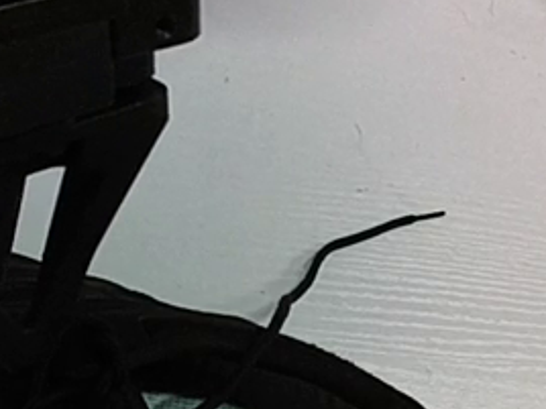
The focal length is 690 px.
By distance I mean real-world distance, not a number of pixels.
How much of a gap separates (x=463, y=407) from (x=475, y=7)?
9.96 inches

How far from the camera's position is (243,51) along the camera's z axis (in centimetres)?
37.3

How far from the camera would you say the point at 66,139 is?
118 mm

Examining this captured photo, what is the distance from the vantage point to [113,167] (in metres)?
0.138

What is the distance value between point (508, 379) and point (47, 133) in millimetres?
270

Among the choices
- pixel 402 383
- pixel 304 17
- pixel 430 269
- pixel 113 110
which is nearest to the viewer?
pixel 113 110

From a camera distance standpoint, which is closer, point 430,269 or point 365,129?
point 430,269

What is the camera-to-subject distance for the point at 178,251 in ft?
1.028

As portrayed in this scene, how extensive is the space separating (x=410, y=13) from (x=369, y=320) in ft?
0.650

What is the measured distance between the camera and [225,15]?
384mm

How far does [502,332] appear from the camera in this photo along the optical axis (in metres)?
0.326

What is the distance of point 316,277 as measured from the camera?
0.320m

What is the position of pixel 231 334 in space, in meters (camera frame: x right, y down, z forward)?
(-0.013, 0.040, 0.213)

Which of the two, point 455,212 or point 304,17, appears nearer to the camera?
point 455,212

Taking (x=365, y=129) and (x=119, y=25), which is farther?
(x=365, y=129)

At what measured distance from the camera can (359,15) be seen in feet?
1.319

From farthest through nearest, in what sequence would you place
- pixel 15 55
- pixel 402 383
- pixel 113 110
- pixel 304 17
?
1. pixel 304 17
2. pixel 402 383
3. pixel 113 110
4. pixel 15 55

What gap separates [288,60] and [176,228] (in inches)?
4.72

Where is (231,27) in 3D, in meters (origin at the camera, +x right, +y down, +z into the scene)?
(-0.022, -0.099, 0.380)

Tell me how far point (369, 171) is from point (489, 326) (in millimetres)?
98

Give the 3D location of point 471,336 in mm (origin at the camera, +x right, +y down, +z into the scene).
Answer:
(97, 62, 322)

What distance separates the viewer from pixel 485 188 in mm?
362

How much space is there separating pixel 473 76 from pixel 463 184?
0.249ft
